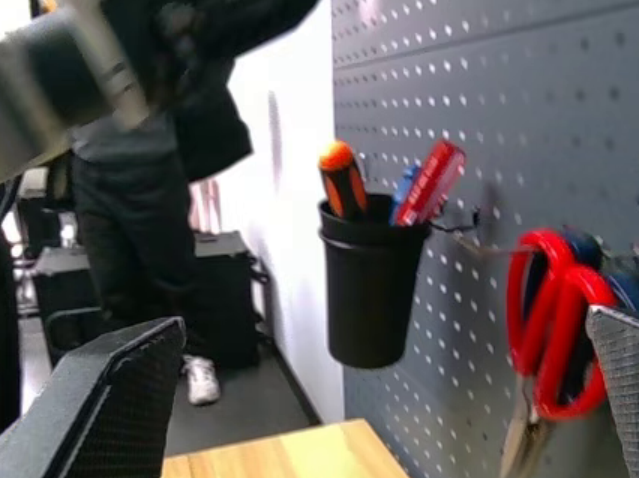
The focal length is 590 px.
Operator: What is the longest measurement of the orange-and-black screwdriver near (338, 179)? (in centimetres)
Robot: 5.3 cm
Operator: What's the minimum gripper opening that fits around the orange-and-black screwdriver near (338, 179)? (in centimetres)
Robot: 2.6 cm
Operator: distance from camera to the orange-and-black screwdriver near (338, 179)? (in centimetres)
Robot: 38.2 cm
